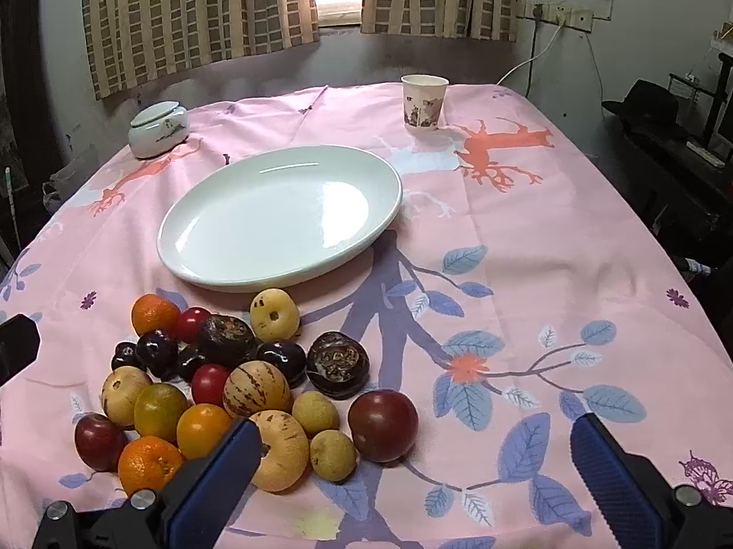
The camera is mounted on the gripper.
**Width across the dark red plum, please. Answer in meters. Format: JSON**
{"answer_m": 0.038}

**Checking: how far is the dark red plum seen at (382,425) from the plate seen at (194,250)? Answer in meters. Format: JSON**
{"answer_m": 0.274}

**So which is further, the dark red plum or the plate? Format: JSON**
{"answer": "plate"}

